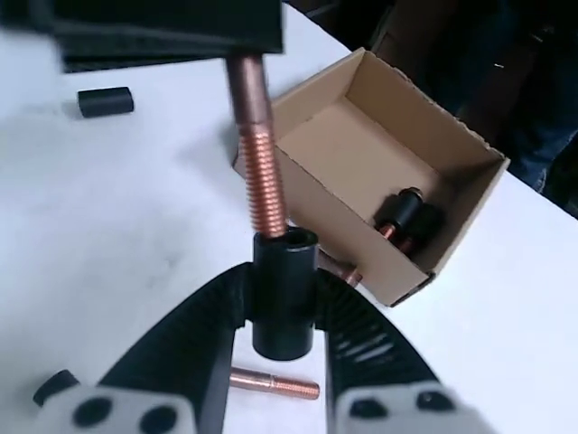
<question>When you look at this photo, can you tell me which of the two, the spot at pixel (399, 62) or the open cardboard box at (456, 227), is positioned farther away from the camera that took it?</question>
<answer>the spot at pixel (399, 62)</answer>
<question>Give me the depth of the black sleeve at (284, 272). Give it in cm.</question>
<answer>roughly 11.5cm</answer>
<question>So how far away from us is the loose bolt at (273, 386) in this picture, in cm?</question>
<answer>roughly 22.0cm</answer>
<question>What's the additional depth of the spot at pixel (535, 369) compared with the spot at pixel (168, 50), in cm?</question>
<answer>roughly 19.5cm</answer>
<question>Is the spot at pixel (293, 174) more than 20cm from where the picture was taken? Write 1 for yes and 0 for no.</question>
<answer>1</answer>
